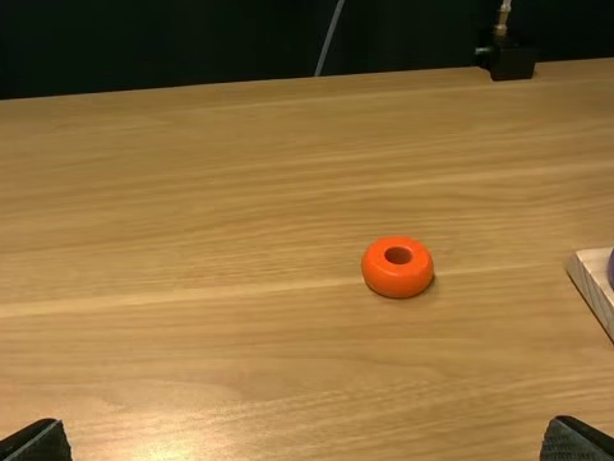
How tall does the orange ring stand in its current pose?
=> 2.0cm.
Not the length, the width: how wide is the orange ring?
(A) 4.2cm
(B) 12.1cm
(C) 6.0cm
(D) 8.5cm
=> (A)
